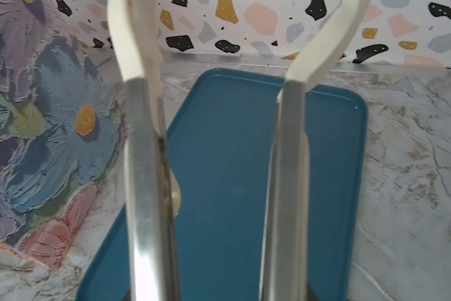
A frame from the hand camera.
Operator: depth from camera for the blue tray located at (222, 125)
Robot: It's roughly 441mm from the lens.
Operator: The blue tray located at (222, 125) sideways from the fingers: how far?
Robot: It comes to 8mm right.
